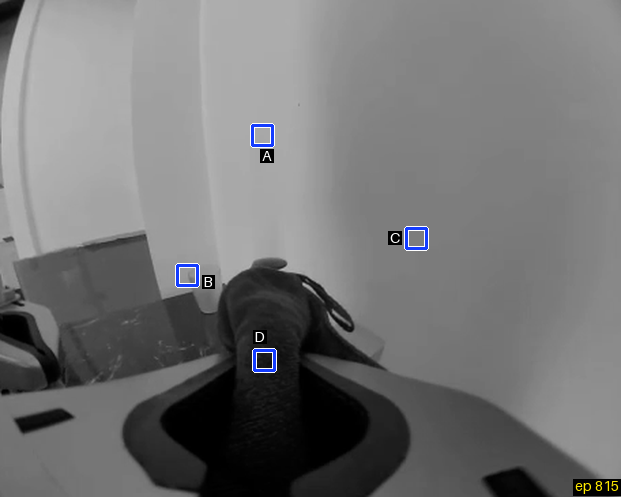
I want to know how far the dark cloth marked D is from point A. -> 31.2 centimetres.
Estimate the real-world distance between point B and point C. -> 60.6 centimetres.
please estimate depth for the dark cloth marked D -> 7.6 centimetres.
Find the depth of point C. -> 15.8 centimetres.
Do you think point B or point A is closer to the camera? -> Point A.
